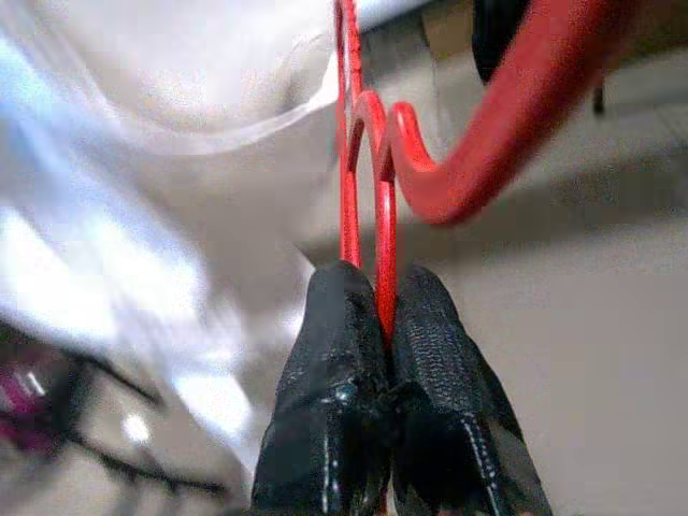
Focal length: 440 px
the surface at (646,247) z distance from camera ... 87 cm
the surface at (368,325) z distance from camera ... 7 cm
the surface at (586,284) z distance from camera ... 87 cm
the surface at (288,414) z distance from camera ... 6 cm
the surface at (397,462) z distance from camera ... 6 cm
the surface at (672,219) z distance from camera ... 88 cm
